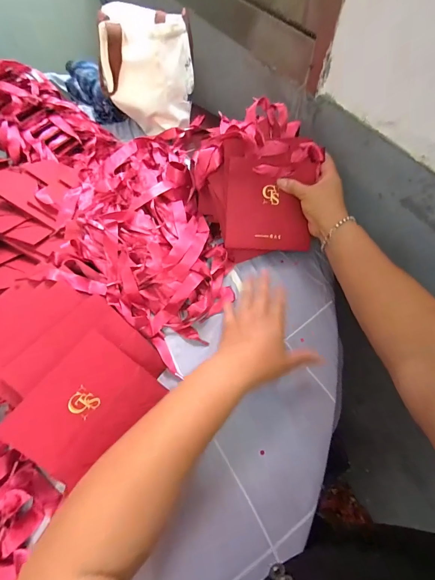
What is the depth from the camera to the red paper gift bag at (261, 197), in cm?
46.9
